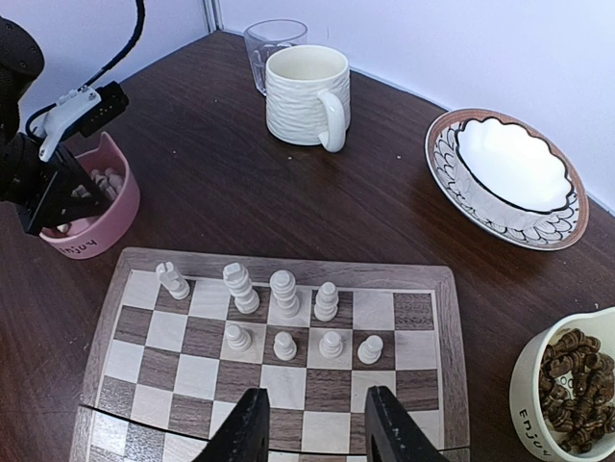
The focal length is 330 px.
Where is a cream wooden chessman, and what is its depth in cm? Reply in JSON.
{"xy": [171, 279], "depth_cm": 21.6}
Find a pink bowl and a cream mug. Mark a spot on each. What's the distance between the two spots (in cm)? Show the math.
Pink bowl: pixel (92, 235), depth: about 26.3 cm
Cream mug: pixel (298, 71), depth: about 35.8 cm
Gap in the image plane: about 27.3 cm
Depth gap = 35.8 - 26.3 = 9.5 cm
Straight-line distance = sqrt(gap in the image plane^2 + depth gap^2) = sqrt(27.3^2 + 9.5^2) = 28.9 cm
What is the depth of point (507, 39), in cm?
30.8
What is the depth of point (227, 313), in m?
0.23
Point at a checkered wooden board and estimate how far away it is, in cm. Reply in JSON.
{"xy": [169, 372], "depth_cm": 20.2}
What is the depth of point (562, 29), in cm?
25.0
